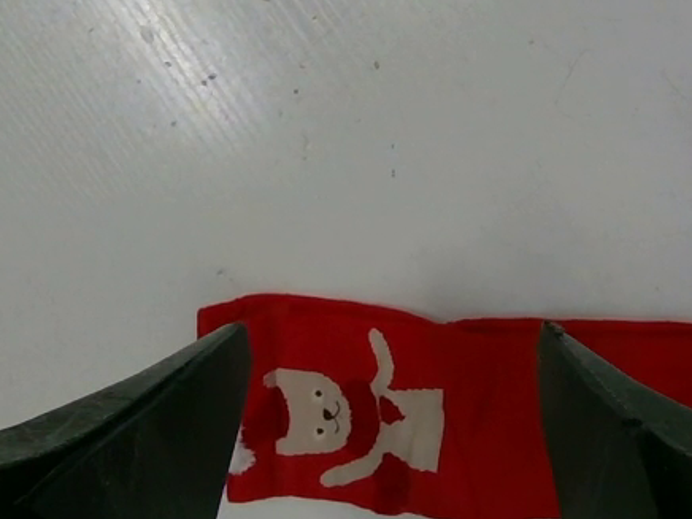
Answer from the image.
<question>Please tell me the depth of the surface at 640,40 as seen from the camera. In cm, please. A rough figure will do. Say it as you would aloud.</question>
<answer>twenty-one centimetres</answer>
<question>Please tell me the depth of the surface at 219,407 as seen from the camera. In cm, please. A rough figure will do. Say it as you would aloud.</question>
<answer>thirteen centimetres</answer>
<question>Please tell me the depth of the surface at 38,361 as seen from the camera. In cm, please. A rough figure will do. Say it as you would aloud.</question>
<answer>twenty-eight centimetres</answer>
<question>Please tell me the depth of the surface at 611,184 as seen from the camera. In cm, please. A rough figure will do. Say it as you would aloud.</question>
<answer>twenty-three centimetres</answer>
